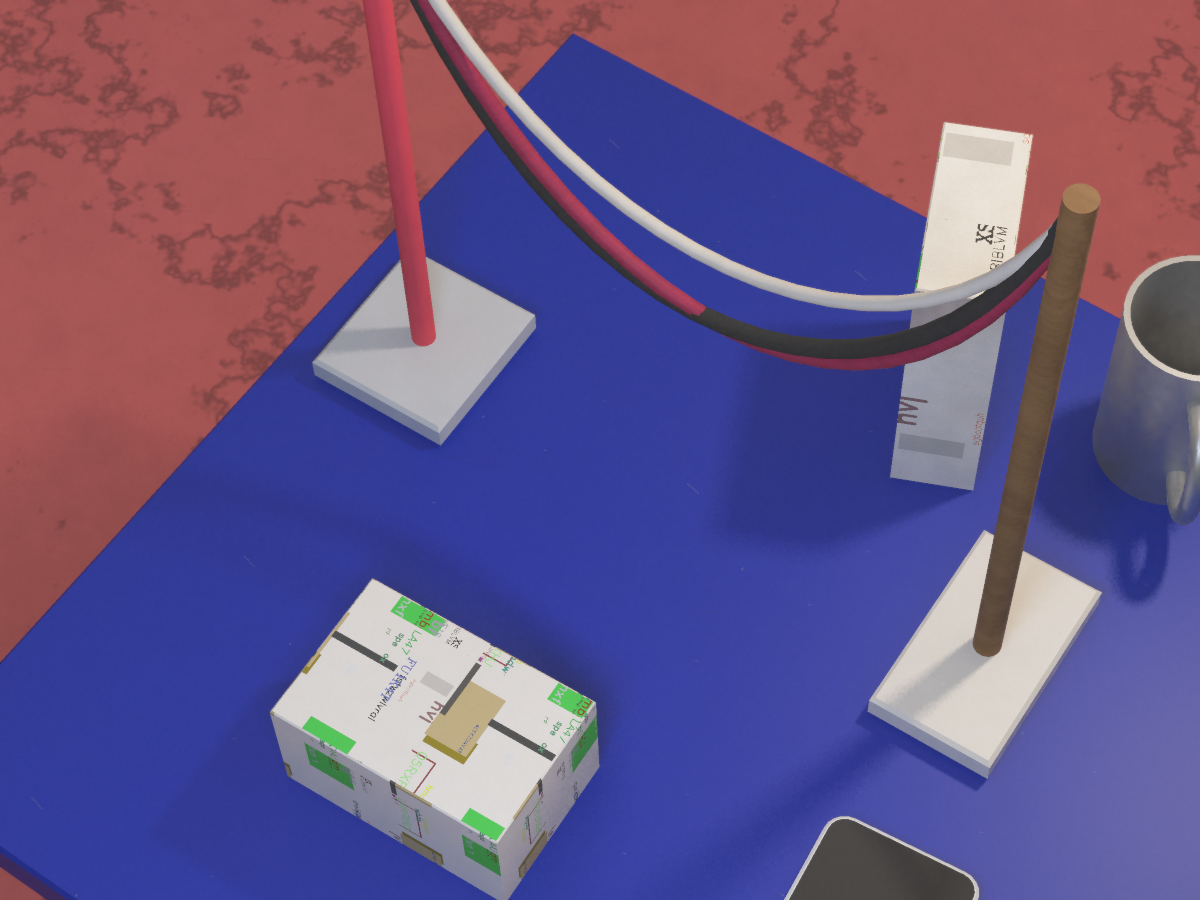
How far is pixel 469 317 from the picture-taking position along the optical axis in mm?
1320

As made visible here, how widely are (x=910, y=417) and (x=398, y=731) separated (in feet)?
0.922

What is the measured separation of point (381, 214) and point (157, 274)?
0.182 metres

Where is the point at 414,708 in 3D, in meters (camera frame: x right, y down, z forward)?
(-0.080, 0.111, 1.150)

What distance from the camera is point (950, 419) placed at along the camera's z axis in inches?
48.42

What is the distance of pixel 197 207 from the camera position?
2.137m

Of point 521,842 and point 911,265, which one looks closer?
point 521,842

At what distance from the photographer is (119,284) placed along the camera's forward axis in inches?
82.61

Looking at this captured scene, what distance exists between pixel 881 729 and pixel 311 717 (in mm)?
259

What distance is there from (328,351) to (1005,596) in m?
0.359

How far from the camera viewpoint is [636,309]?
133.8 cm

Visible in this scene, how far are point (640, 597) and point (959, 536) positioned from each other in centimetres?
15.4

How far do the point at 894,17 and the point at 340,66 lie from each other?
0.461 m

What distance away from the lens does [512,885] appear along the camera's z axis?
1167mm

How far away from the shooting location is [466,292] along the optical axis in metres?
1.328

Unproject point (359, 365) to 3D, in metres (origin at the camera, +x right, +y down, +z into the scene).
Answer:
(-0.117, -0.041, 1.306)

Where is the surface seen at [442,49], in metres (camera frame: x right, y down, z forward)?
(-0.065, -0.164, 1.100)

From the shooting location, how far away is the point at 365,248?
2.111 metres

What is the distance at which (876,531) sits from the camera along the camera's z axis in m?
1.267
